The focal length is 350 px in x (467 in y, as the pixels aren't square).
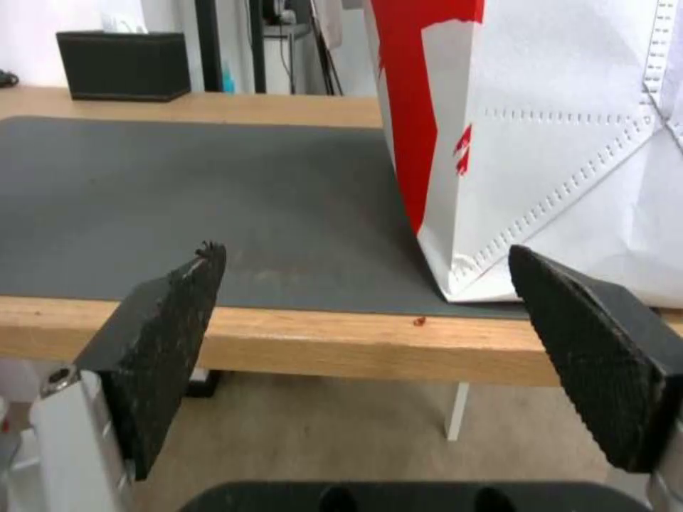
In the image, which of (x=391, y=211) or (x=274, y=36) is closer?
(x=391, y=211)

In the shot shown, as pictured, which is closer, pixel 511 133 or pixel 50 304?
pixel 511 133

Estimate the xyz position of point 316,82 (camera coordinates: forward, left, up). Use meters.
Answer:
(2.836, 0.217, 1.057)

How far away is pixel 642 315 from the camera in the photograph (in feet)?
0.273

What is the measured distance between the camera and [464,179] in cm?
22.9

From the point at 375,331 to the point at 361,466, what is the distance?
34.09 inches

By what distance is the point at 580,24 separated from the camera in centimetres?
19.5

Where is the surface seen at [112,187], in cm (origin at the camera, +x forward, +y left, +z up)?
(39.2, 26.5, 5.7)

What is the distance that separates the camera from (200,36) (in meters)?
0.902

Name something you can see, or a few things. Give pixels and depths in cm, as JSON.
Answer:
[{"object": "dark grey mat", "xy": [178, 199], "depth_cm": 37.4}, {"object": "tiny red crumb", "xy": [420, 321], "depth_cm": 25.5}]

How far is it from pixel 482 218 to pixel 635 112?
9.7 centimetres

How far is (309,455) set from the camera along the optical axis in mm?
1025

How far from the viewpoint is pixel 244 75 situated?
4.823 feet

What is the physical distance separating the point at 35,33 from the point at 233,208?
79.4 cm

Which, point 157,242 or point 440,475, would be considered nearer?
point 157,242

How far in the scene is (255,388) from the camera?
1189mm

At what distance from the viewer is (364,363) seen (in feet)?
0.818

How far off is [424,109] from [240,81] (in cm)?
136.6
